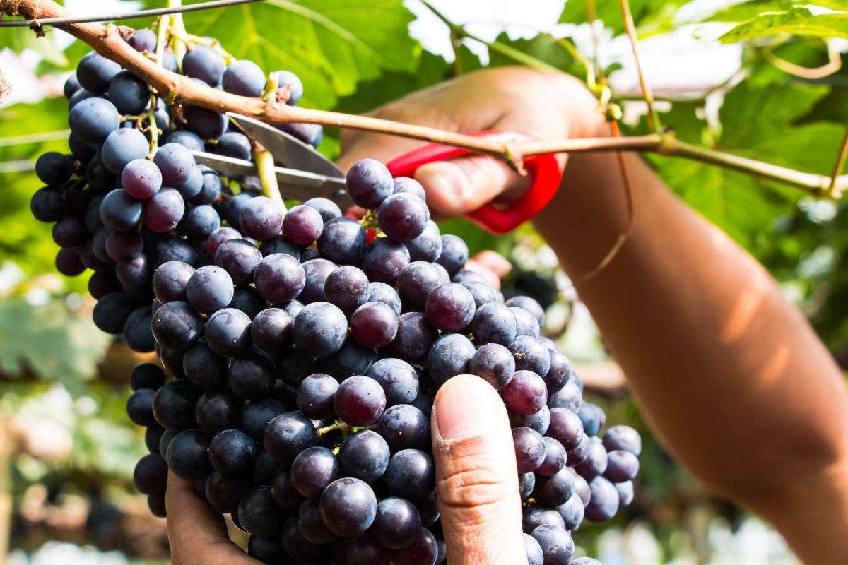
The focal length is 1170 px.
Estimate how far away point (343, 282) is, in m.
0.359
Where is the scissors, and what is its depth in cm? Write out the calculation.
Pixel: (331, 178)
Edges: (191, 152), (555, 191)
Apparent size = √((555 - 191)² + (191 - 152)²) = 366 px
Actual size ≈ 13.5 cm
Depth = focal length · actual size / apparent size = 1170 · 13.5 / 366 = 43.2 cm
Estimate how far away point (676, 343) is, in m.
0.568
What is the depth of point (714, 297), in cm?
57.0
